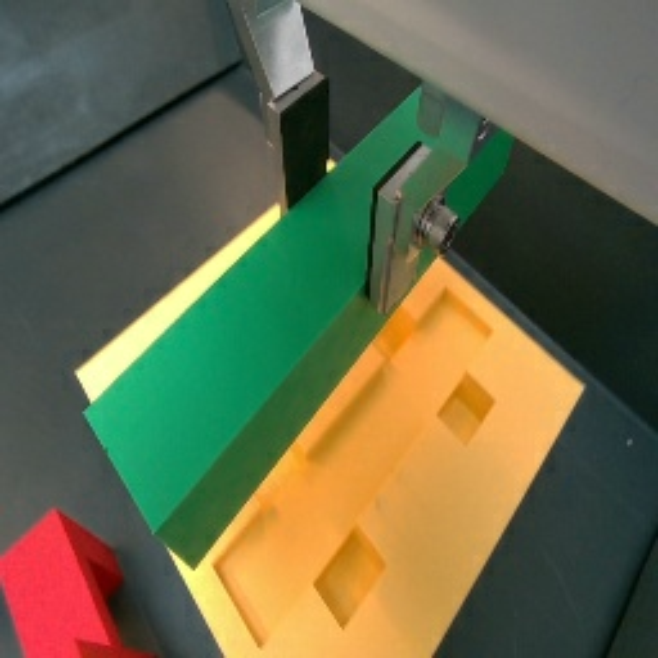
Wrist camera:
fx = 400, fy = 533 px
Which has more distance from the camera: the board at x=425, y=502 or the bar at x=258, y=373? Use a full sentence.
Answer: Looking at the bar at x=258, y=373 and the board at x=425, y=502, the one further back is the board.
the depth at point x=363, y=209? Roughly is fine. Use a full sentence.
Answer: The range from the camera to point x=363, y=209 is 144 mm.
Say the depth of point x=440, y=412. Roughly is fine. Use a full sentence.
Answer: The depth of point x=440, y=412 is 264 mm.
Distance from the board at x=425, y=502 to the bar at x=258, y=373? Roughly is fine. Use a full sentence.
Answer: A straight line from the bar at x=258, y=373 to the board at x=425, y=502 would be 144 mm long.
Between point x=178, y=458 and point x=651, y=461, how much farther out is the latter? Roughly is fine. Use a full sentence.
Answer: The depth gap between point x=178, y=458 and the farther point x=651, y=461 is 182 mm.
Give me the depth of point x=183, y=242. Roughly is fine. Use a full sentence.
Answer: Measured from the camera, point x=183, y=242 is 374 mm away.
